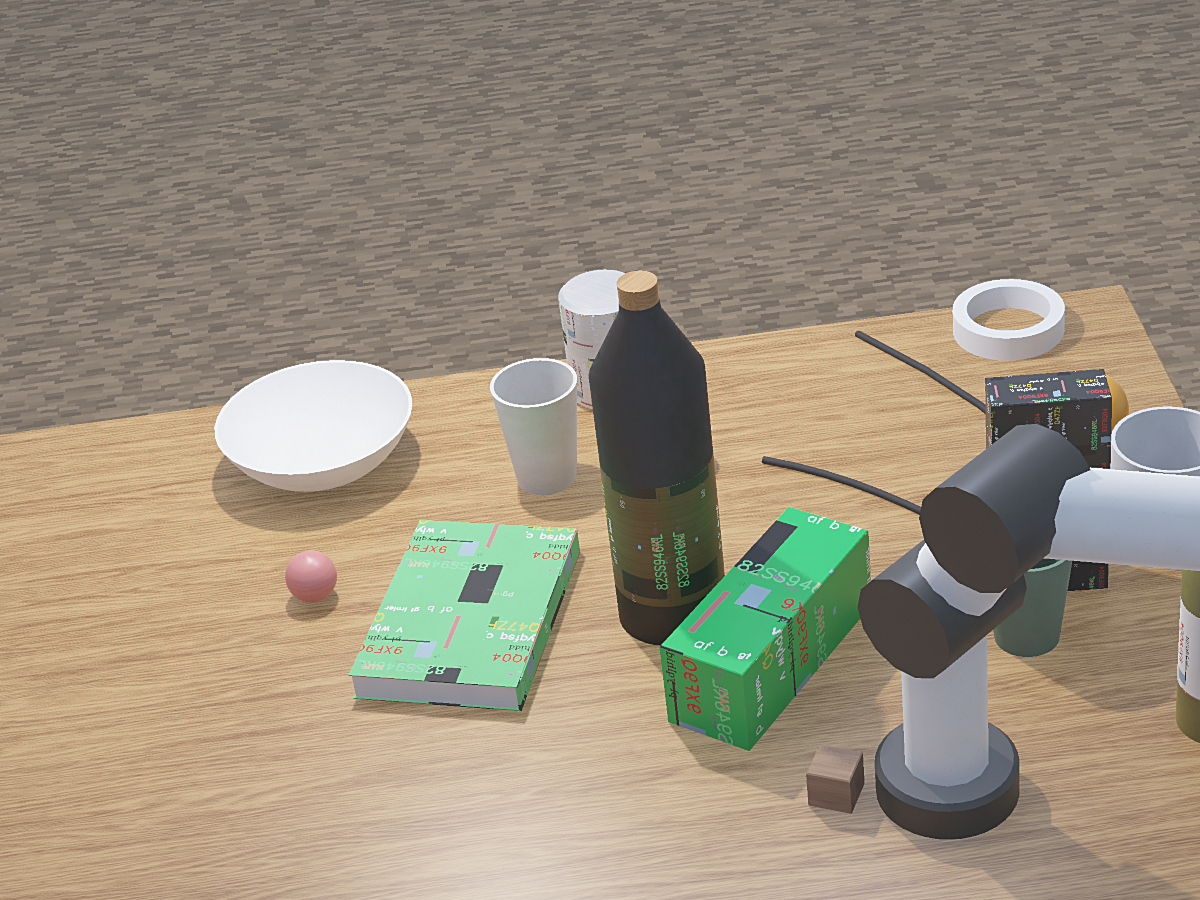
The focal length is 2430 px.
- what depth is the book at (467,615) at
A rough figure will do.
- 6 feet
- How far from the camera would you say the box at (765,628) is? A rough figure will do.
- 6 feet
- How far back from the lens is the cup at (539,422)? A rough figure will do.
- 7 feet
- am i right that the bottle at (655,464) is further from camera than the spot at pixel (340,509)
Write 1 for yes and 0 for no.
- 0
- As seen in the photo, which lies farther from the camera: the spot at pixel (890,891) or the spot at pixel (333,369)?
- the spot at pixel (333,369)
